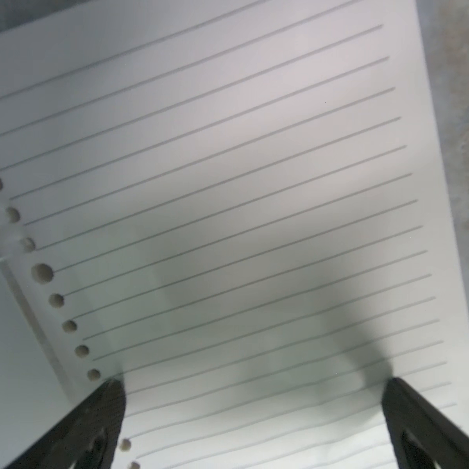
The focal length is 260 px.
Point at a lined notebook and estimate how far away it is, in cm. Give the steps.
Pixel: (207, 145)
Edges: (14, 278), (448, 199)
Span in pixels = sqrt((448 - 14)**2 + (278 - 199)**2) = 441 px
Real span ~ 16.2 cm
Depth = focal length * real span / span in pixels = 260 * 16.2 / 441 = 9.6 cm
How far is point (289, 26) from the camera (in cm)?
8.1
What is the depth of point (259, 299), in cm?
10.0
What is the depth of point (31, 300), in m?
0.10
